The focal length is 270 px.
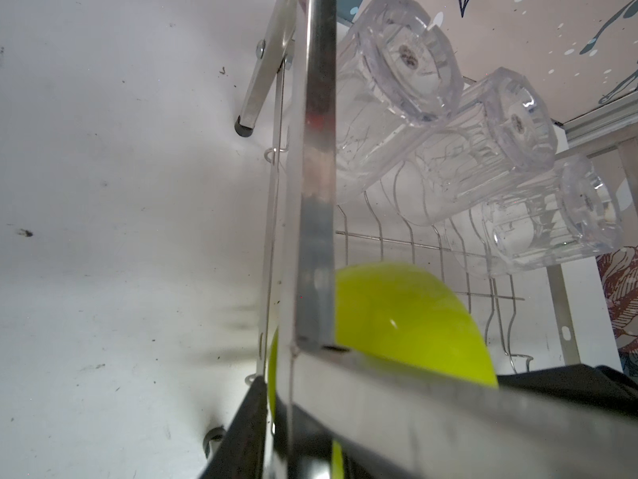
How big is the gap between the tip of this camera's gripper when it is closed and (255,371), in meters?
0.125

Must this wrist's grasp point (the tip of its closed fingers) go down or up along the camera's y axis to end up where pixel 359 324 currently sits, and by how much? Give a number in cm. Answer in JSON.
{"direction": "up", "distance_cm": 1.8}

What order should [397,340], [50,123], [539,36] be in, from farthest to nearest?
[539,36] → [50,123] → [397,340]

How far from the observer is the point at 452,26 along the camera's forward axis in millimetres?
383

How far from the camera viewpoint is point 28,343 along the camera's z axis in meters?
0.146

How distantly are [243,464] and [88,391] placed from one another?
0.520ft

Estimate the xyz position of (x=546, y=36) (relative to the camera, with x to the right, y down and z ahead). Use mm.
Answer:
(338, -283, 415)

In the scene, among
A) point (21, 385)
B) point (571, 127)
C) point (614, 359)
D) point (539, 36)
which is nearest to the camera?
point (21, 385)

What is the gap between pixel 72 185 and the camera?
0.168 metres

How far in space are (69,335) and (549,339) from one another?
1.781 ft

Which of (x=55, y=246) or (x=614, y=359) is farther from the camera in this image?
(x=614, y=359)

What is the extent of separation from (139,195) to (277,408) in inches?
7.14

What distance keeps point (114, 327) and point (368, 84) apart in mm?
200

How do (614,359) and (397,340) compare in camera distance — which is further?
(614,359)

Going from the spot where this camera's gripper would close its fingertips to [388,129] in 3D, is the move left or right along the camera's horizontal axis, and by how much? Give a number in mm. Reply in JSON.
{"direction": "right", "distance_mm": 43}

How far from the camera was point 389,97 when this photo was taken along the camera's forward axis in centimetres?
12.7

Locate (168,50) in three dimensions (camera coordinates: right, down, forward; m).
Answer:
(-0.126, -0.148, 0.214)

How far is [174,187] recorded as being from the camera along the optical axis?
0.650 feet

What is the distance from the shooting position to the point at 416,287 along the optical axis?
0.392 feet

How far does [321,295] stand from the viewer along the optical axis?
72 mm

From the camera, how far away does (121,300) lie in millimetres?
171

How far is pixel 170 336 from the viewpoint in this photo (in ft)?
0.593

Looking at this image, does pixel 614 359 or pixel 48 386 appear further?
pixel 614 359

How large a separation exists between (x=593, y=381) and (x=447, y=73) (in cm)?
15.4

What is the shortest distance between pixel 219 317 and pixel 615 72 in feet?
2.378

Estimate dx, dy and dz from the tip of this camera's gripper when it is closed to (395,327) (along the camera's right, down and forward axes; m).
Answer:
(0.035, -0.017, 0.011)

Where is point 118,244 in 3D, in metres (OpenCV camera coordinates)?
(-0.136, 0.003, 0.175)
